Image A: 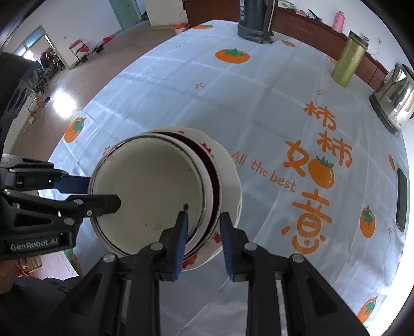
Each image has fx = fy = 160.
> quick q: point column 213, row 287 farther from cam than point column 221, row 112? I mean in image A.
No
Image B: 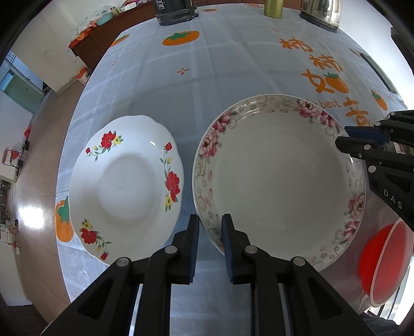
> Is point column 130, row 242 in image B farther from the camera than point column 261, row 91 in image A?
No
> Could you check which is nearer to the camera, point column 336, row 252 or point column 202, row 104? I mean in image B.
point column 336, row 252
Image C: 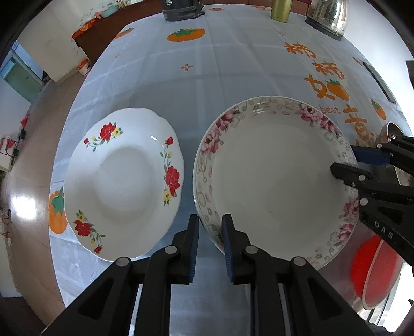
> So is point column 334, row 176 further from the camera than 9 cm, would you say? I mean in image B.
Yes
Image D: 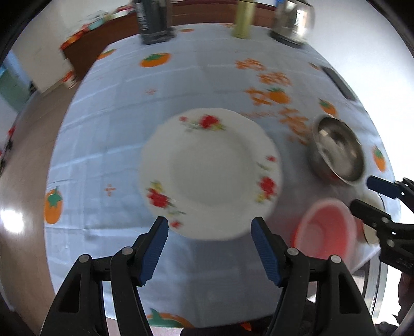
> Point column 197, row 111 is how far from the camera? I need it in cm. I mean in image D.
21.5
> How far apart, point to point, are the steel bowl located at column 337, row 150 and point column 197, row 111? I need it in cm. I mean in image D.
24.9
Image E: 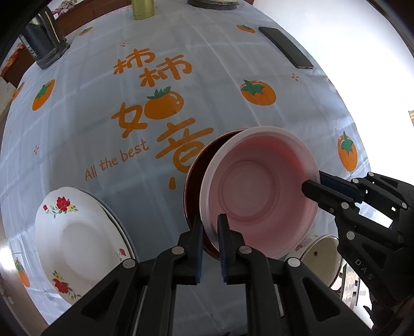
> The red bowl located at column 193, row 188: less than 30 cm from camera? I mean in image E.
Yes
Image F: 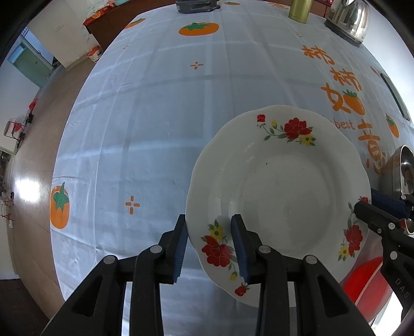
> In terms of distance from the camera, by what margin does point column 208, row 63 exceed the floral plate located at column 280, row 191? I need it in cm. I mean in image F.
6.4
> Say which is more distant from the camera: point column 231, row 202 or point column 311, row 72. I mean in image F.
point column 311, row 72
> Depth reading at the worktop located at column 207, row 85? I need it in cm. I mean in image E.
21.1
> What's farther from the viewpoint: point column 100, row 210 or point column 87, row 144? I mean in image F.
point column 87, row 144
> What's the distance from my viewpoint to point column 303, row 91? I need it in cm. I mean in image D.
29.9
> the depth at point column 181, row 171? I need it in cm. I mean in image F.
16.7
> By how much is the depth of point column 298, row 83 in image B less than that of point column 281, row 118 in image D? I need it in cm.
8.2
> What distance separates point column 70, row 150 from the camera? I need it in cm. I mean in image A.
28.0
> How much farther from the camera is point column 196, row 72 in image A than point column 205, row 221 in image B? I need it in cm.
18.0
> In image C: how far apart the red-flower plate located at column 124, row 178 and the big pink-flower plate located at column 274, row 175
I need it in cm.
17.0
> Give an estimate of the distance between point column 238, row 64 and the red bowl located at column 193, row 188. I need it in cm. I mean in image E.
23.8
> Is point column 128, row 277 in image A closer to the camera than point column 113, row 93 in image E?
Yes
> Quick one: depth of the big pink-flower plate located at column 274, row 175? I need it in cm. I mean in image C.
15.0
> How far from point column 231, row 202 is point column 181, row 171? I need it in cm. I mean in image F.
6.6
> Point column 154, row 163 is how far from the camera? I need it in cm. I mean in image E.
18.6
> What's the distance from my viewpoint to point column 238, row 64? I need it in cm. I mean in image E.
22.5
